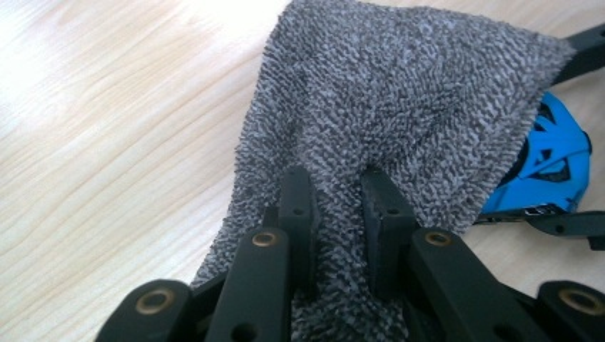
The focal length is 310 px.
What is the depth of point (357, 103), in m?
0.10
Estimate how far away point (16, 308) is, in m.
0.16
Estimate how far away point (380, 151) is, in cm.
10.0
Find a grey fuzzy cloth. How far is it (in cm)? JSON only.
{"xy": [400, 89], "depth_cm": 9.8}
